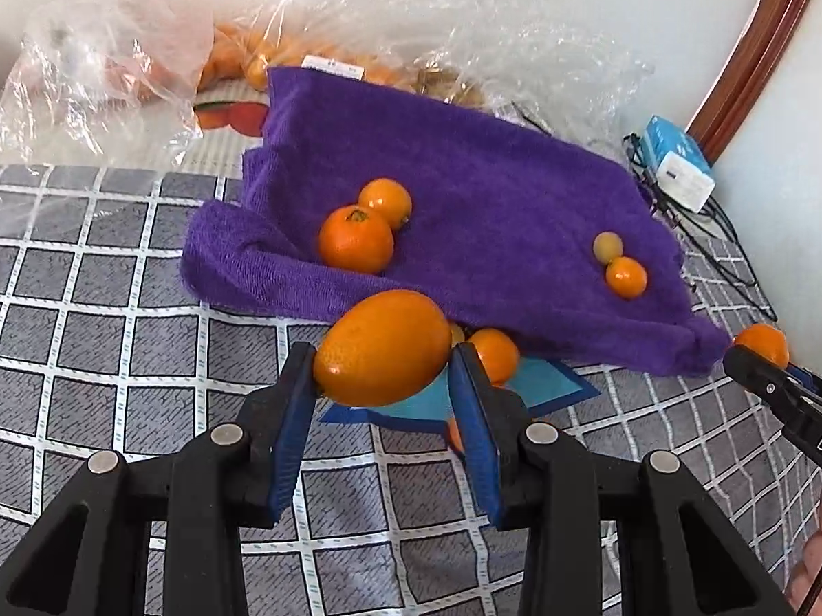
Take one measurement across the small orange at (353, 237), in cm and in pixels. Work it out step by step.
Physical span ≈ 4.1 cm
Endpoints: (320, 231), (393, 246)
Span in the image = √((393 - 320)² + (246 - 231)²) = 75 px
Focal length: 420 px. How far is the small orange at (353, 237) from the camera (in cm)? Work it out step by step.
Distance from the camera = focal length · physical span / span in the image = 420 · 4.1 / 75 = 23.0 cm
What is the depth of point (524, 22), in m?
0.393
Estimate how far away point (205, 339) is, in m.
0.195
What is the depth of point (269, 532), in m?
0.146
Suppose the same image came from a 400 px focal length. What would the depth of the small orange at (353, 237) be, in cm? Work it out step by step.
Distance from the camera = focal length · physical span / span in the image = 400 · 4.1 / 75 = 21.9 cm
